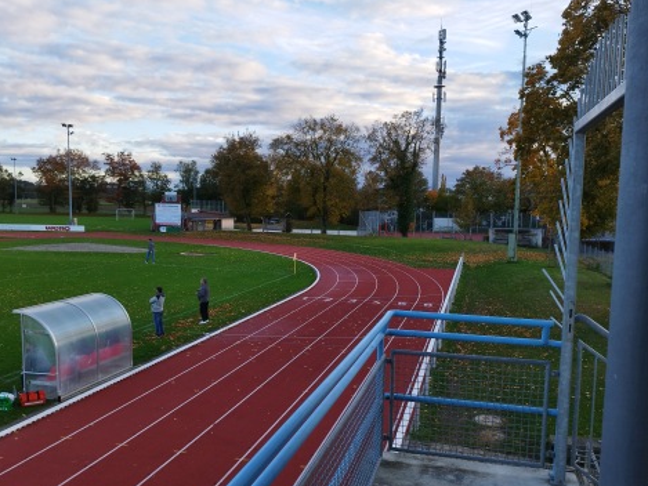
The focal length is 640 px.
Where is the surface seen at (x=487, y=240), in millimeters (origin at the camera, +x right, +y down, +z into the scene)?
(17437, -202, 68083)

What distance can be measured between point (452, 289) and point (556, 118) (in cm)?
655

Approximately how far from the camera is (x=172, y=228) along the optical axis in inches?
2606

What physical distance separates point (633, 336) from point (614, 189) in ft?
51.1

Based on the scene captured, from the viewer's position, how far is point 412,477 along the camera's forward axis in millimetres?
4927

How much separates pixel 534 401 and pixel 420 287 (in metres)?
19.2

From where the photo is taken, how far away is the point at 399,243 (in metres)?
54.9

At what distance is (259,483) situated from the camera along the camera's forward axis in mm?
2328

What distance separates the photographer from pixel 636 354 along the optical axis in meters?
2.26

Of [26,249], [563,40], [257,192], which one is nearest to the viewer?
[563,40]

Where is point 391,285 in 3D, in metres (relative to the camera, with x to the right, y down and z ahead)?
(3.20, 2.00, 30.00)

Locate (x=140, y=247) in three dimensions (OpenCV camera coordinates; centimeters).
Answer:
(-1395, 38, 4816)

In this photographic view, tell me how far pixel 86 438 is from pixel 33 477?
145 centimetres

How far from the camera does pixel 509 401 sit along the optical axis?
995 centimetres

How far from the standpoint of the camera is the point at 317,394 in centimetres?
323

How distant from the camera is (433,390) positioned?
409 inches

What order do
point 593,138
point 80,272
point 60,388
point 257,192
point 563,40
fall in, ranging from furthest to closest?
point 257,192
point 80,272
point 563,40
point 593,138
point 60,388

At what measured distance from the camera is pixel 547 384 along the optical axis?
5203 mm

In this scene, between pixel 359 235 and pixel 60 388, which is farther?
pixel 359 235

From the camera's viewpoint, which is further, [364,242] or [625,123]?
[364,242]

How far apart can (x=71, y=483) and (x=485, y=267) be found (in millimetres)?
32652

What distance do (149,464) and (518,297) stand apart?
19017mm

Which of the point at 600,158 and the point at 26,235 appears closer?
the point at 600,158
